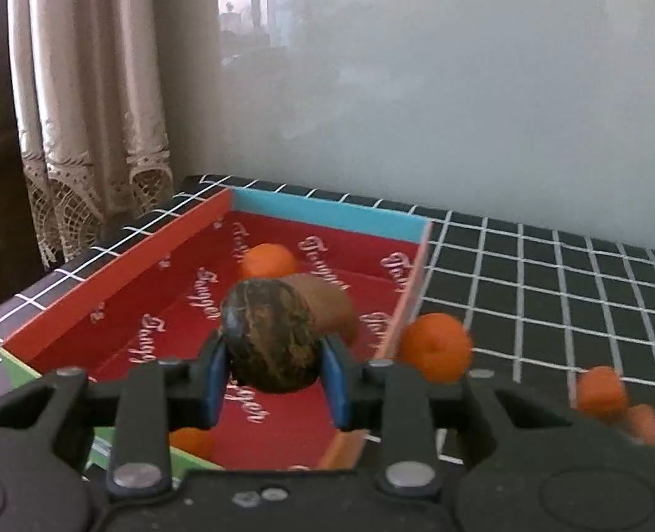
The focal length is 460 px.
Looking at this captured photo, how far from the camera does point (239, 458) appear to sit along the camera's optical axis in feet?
0.709

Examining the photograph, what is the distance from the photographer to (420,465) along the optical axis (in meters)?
0.061

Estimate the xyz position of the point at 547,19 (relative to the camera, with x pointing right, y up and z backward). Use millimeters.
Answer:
(234, 245, -389)

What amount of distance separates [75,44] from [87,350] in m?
0.442

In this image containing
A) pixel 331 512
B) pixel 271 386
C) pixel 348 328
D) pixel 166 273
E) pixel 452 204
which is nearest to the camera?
pixel 331 512

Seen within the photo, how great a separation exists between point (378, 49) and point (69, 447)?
50.1 cm

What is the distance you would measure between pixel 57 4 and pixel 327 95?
0.362 m

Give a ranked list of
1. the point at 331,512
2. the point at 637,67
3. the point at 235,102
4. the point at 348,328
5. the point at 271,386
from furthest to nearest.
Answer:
the point at 235,102 > the point at 637,67 > the point at 348,328 > the point at 271,386 > the point at 331,512

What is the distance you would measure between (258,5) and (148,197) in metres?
0.300

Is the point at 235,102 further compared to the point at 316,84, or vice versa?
the point at 235,102

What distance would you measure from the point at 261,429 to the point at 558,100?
0.423 m

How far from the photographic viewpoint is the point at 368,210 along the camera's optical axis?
348 mm

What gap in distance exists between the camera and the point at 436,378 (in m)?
0.249

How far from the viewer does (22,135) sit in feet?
1.671

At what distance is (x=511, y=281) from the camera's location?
0.371 m

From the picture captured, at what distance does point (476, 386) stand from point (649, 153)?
469 mm

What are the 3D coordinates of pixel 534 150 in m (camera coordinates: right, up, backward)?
(0.226, 0.120, -0.455)

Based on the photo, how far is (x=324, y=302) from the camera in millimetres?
263

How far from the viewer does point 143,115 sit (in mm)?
558

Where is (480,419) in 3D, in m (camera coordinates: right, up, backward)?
(0.028, -0.027, -0.077)

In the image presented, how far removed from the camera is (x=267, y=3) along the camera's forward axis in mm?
495

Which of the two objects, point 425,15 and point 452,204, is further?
point 452,204

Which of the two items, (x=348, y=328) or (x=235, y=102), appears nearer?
(x=348, y=328)
